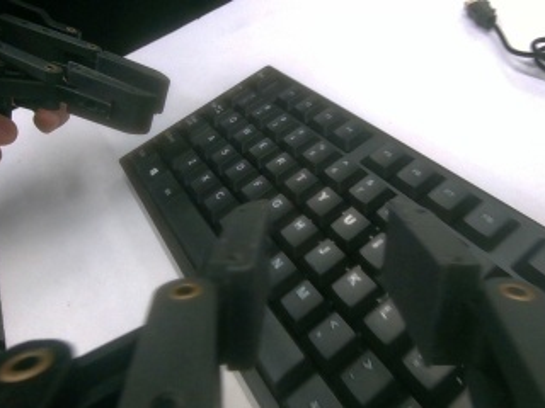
### Looking at this photo, what's the depth of the keyboard at (309, 170)?
(A) 94 millimeters
(B) 137 millimeters
(C) 199 millimeters
(C)

### Where along the depth axis is the spot at (74, 204), counting from the camera?
(A) 125 millimeters
(B) 261 millimeters
(B)

### Measured from the camera, is the spot at (24, 249) farther than the spot at (298, 361)?
(A) Yes
(B) No
(A)

### Please verify whether the lens is less than 200 millimeters from the spot at (176, 114).
(A) No
(B) Yes
(A)

### Could you estimate how far the spot at (378, 330) is from the camera?
(A) 252 millimeters
(B) 69 millimeters
(C) 131 millimeters
(D) 36 millimeters
(C)

### In terms of depth, which comes first from the camera: the spot at (336, 344) or the spot at (237, 53)?
(A) the spot at (336, 344)
(B) the spot at (237, 53)
(A)

